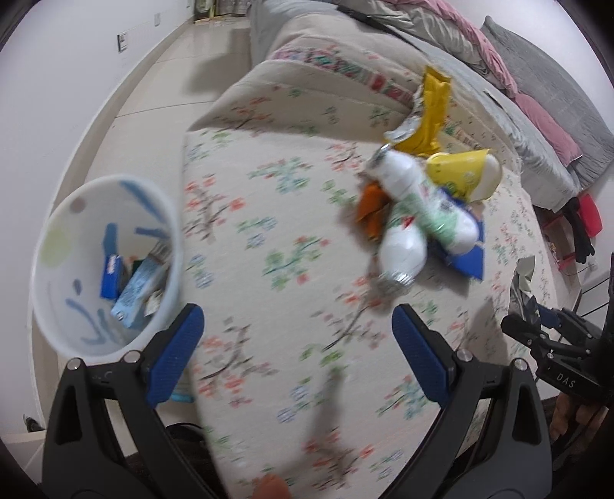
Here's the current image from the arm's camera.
lens-to-bottles at (x=426, y=196) distance:
6 inches
the point at (x=411, y=261) z distance from camera:
6 inches
depth at the tiled floor at (x=154, y=85):
30 inches
the orange wrapper at (x=370, y=209) camera depth:
7 inches
distance the bottles at (x=426, y=196) to the point at (x=305, y=435):
8 inches
camera-nearest of the point at (x=474, y=313) and the point at (x=137, y=288):
the point at (x=474, y=313)
distance camera to the point at (x=316, y=395):
5 inches
